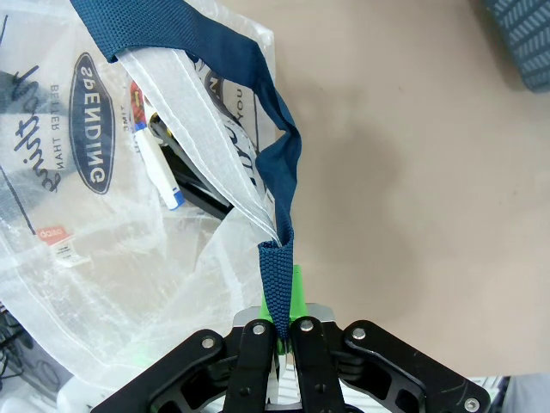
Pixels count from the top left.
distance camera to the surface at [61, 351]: 5.1in
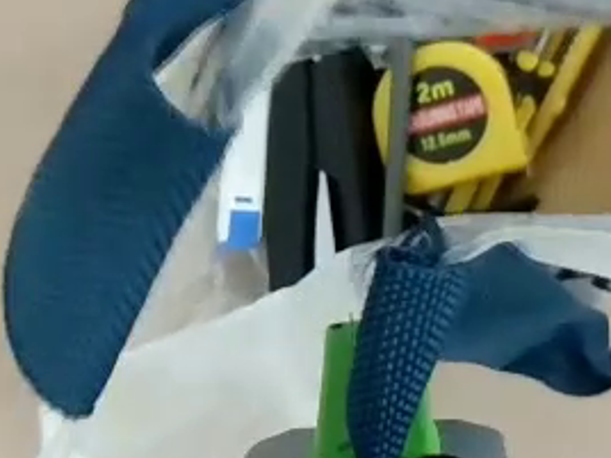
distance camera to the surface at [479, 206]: 11.8in
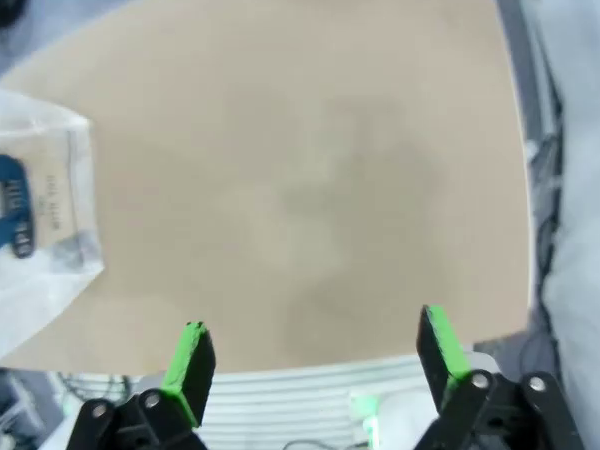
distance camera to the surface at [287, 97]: 17.1in
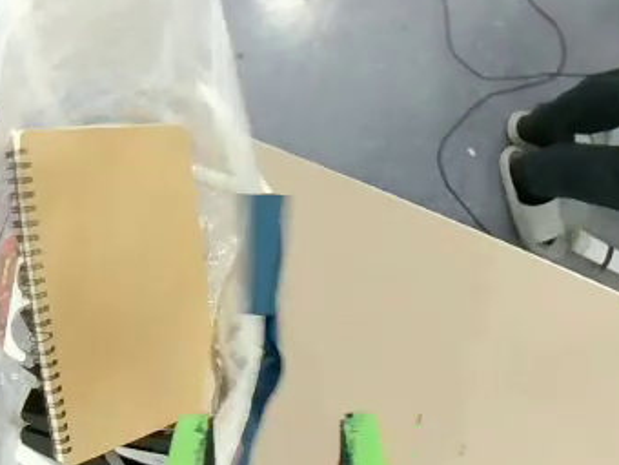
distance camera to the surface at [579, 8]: 64.8in
